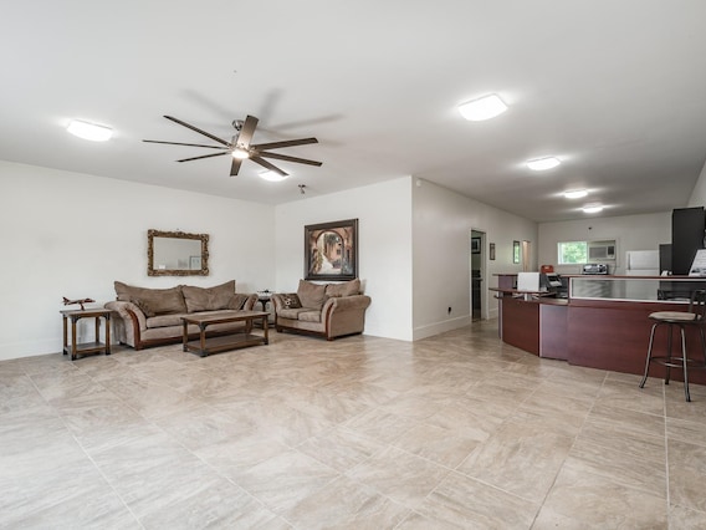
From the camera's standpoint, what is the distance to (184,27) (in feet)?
6.85

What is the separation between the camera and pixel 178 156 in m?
4.45

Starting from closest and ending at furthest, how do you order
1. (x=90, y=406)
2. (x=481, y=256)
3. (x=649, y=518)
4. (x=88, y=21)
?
(x=649, y=518), (x=88, y=21), (x=90, y=406), (x=481, y=256)

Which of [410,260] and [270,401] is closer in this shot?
[270,401]

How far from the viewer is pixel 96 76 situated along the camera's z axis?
101 inches

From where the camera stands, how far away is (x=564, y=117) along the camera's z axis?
3481 mm

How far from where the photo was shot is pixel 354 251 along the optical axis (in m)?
6.41

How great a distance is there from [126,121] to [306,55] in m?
2.09

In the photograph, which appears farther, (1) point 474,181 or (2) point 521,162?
(1) point 474,181

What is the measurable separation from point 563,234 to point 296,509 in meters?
11.6

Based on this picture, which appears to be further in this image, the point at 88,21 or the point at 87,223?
the point at 87,223

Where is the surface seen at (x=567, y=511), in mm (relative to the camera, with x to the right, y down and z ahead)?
(983, 1135, 1711)

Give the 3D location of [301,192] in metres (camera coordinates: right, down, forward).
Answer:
(-0.96, -1.35, 6.66)

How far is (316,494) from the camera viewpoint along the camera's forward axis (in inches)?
70.9

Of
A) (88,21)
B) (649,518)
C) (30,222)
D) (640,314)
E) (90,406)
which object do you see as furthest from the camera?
(30,222)

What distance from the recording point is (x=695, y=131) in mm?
3921

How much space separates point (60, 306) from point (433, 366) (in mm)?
5222

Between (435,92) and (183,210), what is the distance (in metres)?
5.10

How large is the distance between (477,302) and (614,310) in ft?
14.9

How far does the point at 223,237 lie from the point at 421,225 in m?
3.83

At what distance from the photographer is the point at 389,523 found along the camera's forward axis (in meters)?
1.60

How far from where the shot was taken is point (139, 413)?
2781 mm

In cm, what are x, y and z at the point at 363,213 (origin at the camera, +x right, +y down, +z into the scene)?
(18, -91, 636)
